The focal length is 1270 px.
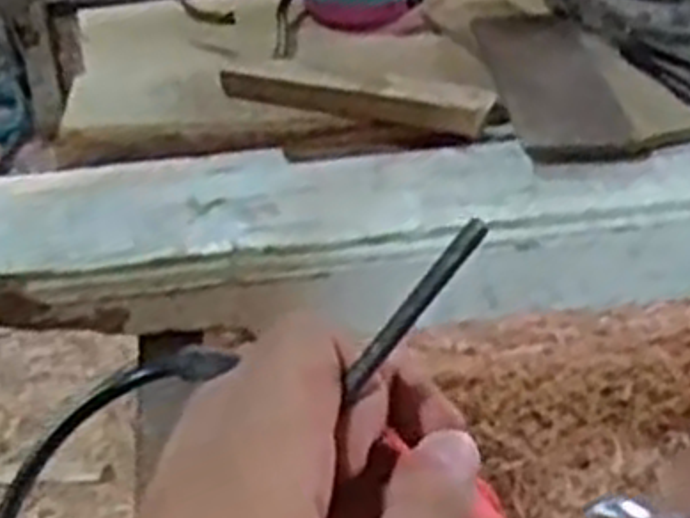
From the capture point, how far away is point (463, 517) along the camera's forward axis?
0.970ft

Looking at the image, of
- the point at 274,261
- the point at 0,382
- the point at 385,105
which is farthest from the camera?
the point at 0,382

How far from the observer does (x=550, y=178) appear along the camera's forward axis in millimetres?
643

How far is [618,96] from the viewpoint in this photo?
2.306ft

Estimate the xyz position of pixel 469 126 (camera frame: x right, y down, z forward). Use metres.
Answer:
(0.067, -0.071, 0.684)

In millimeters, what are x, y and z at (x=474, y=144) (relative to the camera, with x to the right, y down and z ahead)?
(70, -62, 688)

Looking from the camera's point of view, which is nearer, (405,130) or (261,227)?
(261,227)

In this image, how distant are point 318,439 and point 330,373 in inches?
0.70

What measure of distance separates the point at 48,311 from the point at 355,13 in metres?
0.361

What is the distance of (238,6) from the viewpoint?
873 millimetres

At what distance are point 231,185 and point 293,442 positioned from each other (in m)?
0.377

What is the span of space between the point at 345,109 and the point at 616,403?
0.515 metres

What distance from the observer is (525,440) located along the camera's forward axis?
3.566 feet

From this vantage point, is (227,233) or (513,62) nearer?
(227,233)

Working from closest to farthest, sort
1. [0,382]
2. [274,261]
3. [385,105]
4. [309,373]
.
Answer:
[309,373]
[274,261]
[385,105]
[0,382]

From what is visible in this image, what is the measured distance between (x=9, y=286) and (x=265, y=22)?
32.8 centimetres

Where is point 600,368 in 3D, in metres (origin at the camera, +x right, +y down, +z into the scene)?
(0.236, 0.101, 1.167)

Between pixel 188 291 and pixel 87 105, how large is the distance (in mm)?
206

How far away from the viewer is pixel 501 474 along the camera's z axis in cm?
106.0

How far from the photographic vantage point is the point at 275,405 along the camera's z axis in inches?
11.15

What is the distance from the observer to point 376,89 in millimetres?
710

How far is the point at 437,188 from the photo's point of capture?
0.639 m

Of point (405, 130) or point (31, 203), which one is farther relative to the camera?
point (405, 130)
